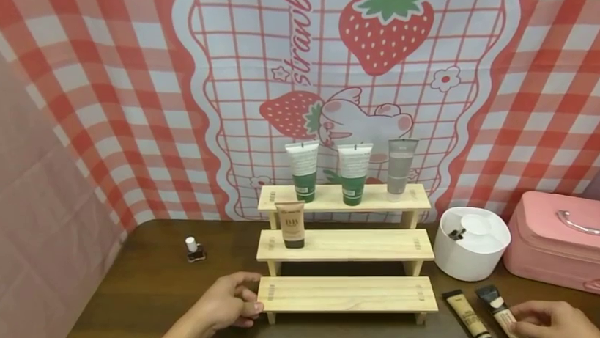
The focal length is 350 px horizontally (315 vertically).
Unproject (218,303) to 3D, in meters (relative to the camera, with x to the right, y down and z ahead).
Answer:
(-0.115, 0.211, 0.509)

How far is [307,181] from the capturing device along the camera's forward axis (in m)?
0.590

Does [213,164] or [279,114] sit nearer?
[279,114]

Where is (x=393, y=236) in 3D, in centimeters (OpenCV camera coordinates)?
(16.5, 13.2, 61.7)

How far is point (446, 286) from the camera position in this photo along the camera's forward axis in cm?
64.8

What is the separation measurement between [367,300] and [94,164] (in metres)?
0.538

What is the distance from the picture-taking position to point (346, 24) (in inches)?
17.77

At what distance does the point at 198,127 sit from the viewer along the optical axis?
0.610 meters

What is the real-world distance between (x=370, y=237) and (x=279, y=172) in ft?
0.699

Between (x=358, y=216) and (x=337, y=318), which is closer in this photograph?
(x=337, y=318)

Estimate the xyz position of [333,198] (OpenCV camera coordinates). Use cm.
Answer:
(5.9, 5.9, 62.2)

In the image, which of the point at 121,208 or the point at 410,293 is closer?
the point at 410,293

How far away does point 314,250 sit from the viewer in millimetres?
599

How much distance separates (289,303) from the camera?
58.6 centimetres

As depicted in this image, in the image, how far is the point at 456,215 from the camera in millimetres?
647

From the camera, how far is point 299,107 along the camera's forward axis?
22.02 inches

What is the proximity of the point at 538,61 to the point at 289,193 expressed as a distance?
46.3 centimetres

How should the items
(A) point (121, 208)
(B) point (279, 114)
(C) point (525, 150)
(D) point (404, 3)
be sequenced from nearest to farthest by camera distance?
(D) point (404, 3)
(B) point (279, 114)
(C) point (525, 150)
(A) point (121, 208)

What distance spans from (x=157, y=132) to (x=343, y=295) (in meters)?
0.444

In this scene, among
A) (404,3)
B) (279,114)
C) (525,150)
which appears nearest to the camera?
(404,3)

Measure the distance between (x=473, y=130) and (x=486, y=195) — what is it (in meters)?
0.194

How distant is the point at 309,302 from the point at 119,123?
0.468m

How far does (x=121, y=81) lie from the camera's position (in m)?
0.557
